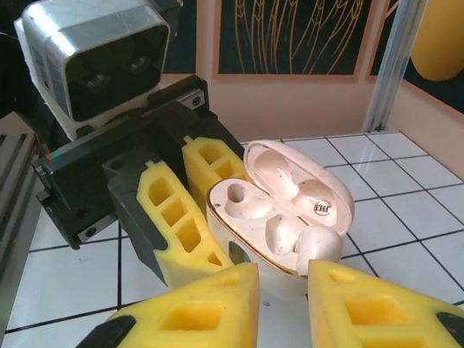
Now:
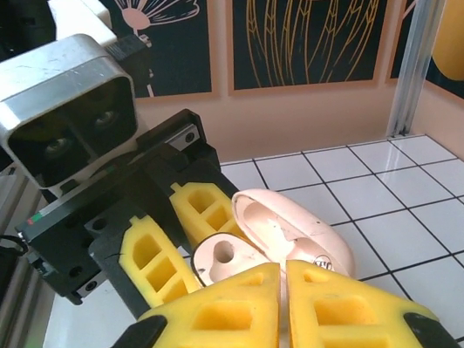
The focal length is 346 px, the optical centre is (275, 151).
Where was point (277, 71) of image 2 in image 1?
[262, 58]
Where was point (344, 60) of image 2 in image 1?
[327, 53]
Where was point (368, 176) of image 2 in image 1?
[344, 166]
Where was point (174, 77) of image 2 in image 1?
hidden
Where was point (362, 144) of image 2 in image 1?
[340, 136]
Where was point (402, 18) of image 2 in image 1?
[385, 18]
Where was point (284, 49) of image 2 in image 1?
[270, 37]
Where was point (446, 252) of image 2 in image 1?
[414, 238]
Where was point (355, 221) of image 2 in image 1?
hidden
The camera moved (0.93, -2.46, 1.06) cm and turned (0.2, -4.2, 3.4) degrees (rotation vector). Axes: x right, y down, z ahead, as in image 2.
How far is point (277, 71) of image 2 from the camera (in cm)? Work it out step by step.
Match in image 1: (262, 58)
Lens distortion: small
With the camera's turn undone = (262, 58) rotated by (-0.2, 4.2, -3.4) degrees = (282, 60)
Disparity in y = 60 − 71 = -11 px
Pixels from centre = 60 − 151 = -91 px
Depth = (focal length × move down − pixels from centre × move ahead) / disparity = (346 × (-2.46) − (-91) × 1.06) / (-11) = (-851.16 − (-96.46)) / (-11) = -754.7 / (-11) = 68.6 cm
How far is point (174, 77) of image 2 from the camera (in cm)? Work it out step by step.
Match in image 1: hidden, so can't triangulate
Depth ≈ 61.4 cm
